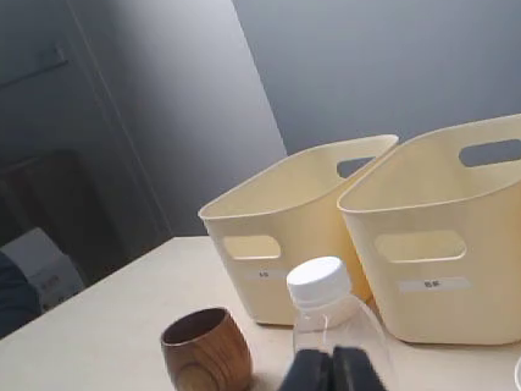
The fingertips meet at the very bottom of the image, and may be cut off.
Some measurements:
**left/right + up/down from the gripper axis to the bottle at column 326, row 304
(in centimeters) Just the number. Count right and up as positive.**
(-0.2, -10.6)

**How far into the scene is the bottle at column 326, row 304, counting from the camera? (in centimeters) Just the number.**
38.2

